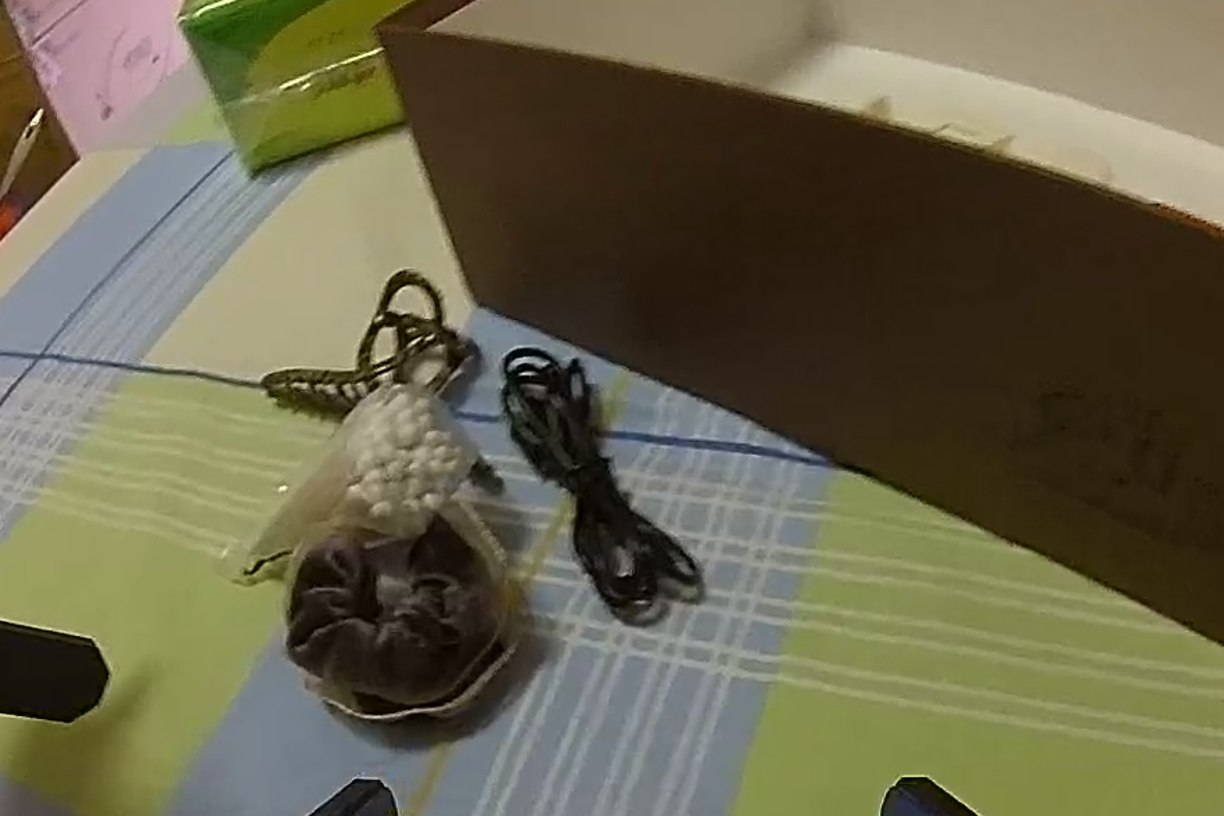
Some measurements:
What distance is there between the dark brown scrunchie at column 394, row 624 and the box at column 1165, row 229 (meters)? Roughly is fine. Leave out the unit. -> 0.19
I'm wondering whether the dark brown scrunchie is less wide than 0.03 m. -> no
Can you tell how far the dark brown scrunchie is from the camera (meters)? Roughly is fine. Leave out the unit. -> 0.25
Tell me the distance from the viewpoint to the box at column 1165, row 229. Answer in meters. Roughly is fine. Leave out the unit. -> 0.17
